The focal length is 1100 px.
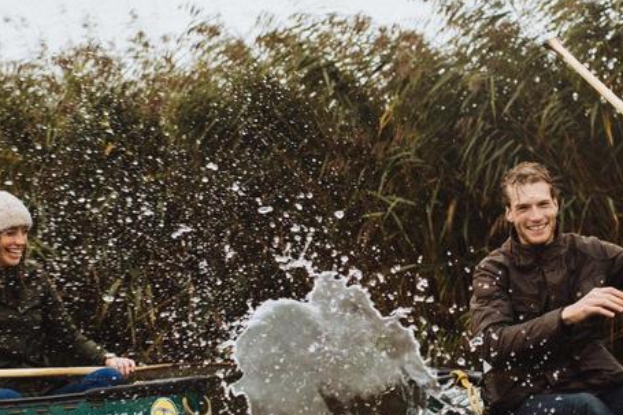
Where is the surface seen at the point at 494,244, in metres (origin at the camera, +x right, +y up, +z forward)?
(1.16, -0.23, 6.88)

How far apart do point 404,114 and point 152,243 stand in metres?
1.95

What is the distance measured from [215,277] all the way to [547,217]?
376 centimetres

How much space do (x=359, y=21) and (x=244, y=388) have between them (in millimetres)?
2636

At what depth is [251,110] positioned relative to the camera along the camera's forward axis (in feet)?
25.1

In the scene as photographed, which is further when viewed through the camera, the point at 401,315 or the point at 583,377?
the point at 401,315

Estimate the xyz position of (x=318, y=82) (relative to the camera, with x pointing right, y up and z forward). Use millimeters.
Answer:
(49, 849, 7558)

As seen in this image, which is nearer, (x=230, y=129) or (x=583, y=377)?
(x=583, y=377)

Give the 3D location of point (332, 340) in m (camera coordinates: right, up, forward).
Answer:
(0.12, -0.78, 6.45)

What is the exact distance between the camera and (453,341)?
22.5ft

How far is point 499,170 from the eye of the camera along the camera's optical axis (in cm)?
670

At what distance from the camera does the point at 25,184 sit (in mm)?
7787

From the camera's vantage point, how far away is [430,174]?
705cm

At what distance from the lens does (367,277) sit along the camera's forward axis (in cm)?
700

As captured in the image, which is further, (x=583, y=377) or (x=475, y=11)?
(x=475, y=11)

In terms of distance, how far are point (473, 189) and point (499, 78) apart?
2.37ft

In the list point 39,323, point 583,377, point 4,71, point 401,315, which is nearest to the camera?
point 583,377

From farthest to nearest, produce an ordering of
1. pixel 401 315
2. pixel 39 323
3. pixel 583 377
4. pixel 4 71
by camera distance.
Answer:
pixel 4 71, pixel 401 315, pixel 39 323, pixel 583 377

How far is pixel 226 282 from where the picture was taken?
24.7 feet

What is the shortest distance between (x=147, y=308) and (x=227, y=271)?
61 cm

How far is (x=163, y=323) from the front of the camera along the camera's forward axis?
7401 mm

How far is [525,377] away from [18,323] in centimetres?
246

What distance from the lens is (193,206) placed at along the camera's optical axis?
302 inches
